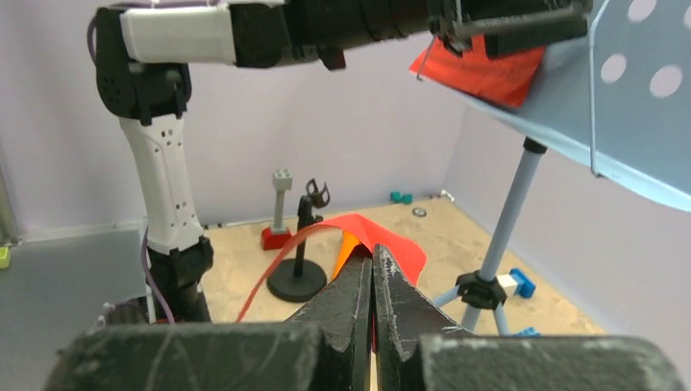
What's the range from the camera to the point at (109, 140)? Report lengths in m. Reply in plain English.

The z-distance from the camera to the point at (109, 140) is 0.823 m.

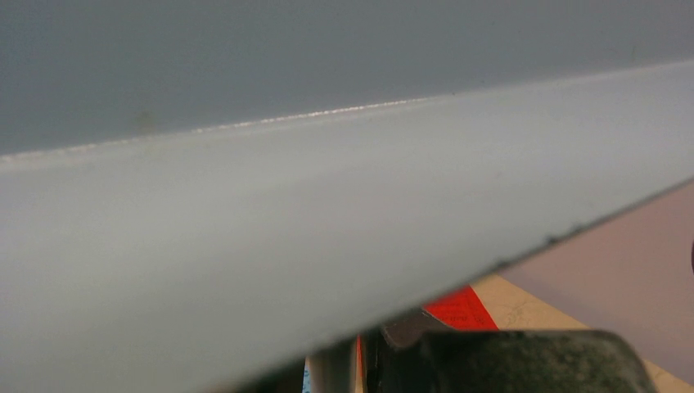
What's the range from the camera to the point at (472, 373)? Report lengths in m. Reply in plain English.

The z-distance from the camera to the point at (472, 373) is 0.031 m.

